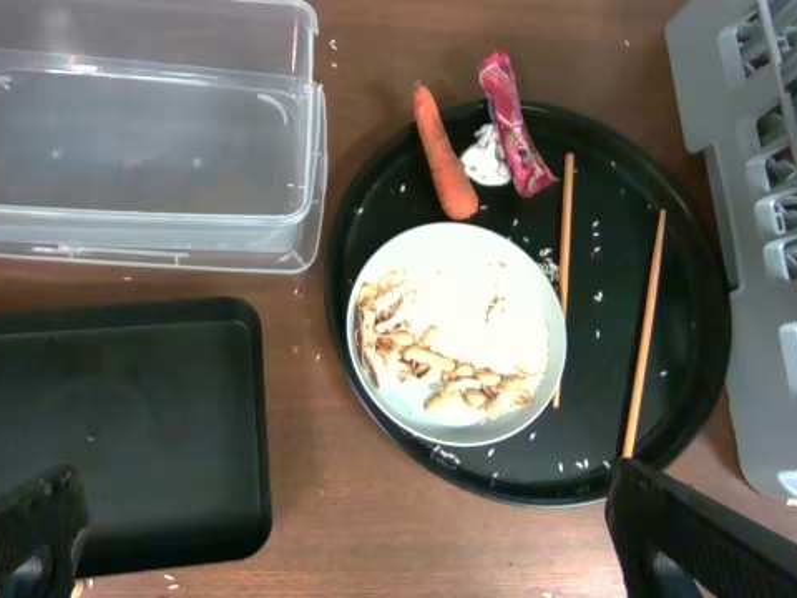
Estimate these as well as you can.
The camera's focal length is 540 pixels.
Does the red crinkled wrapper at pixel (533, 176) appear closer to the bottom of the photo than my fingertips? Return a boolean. False.
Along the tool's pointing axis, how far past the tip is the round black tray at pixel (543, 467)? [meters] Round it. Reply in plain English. Only counting the approach direction, the round black tray at pixel (543, 467) is forward of the fingertip plane by 0.27 m.
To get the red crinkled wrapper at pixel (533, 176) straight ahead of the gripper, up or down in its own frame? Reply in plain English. In the gripper frame, pointing straight at the red crinkled wrapper at pixel (533, 176) requires the gripper to move down.
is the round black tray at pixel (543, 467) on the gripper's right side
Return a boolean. True
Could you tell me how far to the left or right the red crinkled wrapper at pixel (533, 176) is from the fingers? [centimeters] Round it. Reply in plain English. With respect to the gripper tips, the lateral displacement of the red crinkled wrapper at pixel (533, 176) is 16 cm to the right.
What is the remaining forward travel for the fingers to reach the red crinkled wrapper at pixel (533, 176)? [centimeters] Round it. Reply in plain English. In the pointing direction, the distance still to close between the jaws and the red crinkled wrapper at pixel (533, 176) is 41 cm.
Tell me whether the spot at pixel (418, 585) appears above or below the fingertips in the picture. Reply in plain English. In the picture, the spot at pixel (418, 585) is below the fingertips.
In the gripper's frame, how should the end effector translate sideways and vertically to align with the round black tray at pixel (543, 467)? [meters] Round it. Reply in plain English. To line the gripper up with the round black tray at pixel (543, 467) in its own frame, it should move 0.16 m to the right and 0.24 m down.
